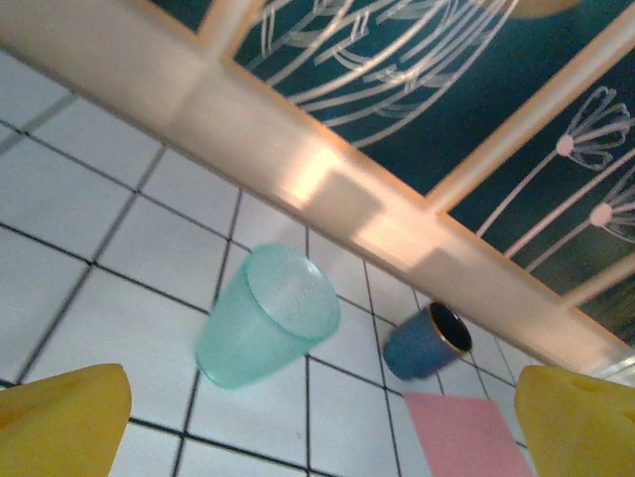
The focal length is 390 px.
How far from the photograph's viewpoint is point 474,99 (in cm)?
45.9

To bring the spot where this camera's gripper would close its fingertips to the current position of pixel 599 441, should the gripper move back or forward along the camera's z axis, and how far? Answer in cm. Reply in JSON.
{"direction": "back", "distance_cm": 2.6}

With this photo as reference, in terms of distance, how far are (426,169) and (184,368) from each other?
0.385m

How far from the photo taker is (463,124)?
47.9cm

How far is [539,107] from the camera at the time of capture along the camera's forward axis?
1.531 ft

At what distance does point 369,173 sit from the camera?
51.9 centimetres

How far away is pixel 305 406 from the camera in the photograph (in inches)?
12.90

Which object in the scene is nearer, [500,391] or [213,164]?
[213,164]

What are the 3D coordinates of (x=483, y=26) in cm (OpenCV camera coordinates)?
(17.7, -22.5, 40.9)

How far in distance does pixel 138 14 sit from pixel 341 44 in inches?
8.29

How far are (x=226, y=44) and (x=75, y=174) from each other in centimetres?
20.5

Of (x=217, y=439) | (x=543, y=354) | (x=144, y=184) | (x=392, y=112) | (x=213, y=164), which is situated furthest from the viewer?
(x=543, y=354)

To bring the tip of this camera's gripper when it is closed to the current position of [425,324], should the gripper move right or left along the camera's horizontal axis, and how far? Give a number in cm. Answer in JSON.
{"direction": "right", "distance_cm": 11.0}

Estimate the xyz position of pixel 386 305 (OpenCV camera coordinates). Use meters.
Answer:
(0.093, 0.085, 0.517)

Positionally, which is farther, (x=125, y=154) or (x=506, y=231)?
(x=506, y=231)

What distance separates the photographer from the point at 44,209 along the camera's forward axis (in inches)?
11.67

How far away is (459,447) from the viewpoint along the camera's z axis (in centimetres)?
41.8

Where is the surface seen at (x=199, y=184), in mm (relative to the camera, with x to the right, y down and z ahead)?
(-130, -63, 439)

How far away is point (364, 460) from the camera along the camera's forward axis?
329 millimetres

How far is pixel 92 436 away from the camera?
0.264 ft

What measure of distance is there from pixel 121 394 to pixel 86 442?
14 millimetres

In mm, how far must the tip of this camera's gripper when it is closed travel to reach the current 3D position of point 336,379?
296

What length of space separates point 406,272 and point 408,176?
0.572 feet

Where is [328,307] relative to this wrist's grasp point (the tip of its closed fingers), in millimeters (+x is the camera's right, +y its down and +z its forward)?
(8, 14, 188)

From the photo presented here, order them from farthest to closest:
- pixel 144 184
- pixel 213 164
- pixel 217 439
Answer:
pixel 213 164, pixel 144 184, pixel 217 439

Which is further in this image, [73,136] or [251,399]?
[73,136]

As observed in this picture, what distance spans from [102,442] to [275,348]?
0.166m
